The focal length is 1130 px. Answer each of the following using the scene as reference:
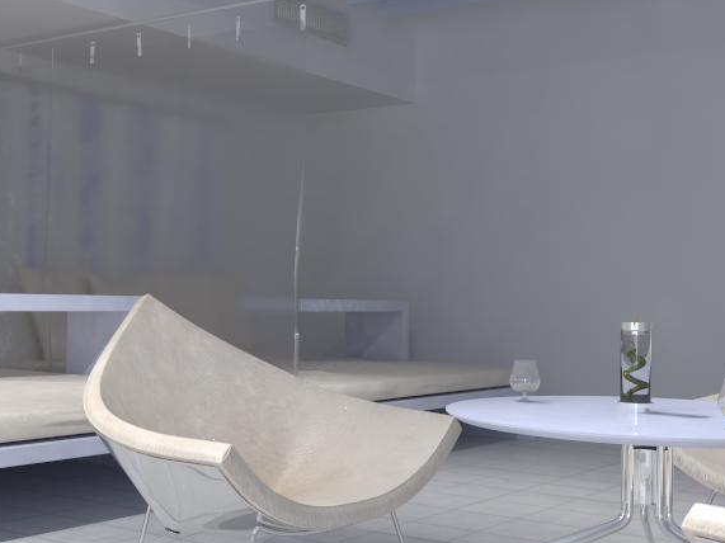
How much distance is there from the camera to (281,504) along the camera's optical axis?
229 centimetres

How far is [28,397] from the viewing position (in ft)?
12.3

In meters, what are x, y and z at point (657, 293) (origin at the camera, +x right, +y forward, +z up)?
(1.61, 6.28, -0.12)

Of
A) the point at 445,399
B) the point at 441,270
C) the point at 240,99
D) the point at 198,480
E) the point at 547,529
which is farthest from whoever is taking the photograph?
the point at 441,270

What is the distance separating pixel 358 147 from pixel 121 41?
7.46ft

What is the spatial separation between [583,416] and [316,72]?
14.2 feet

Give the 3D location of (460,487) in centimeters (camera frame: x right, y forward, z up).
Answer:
(39, 458, -87)

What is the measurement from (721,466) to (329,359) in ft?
11.9

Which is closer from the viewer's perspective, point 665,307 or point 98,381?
point 98,381

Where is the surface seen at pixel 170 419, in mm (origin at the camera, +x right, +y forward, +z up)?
(-472, 2747, -364)

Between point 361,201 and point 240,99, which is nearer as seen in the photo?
point 240,99

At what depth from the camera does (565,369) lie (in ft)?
21.5

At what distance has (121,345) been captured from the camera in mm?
2734

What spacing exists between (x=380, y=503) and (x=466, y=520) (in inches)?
55.4

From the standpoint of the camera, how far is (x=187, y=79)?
15.8 feet

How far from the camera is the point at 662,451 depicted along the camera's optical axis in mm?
2282

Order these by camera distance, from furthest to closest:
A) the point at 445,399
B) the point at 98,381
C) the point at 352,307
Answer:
the point at 352,307 → the point at 445,399 → the point at 98,381

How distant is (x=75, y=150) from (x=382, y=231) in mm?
2581

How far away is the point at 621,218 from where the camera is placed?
6406mm

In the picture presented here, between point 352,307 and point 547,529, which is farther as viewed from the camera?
point 352,307

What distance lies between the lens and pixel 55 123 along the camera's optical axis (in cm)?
524

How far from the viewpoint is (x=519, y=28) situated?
678cm

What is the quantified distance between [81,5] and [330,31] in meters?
1.86
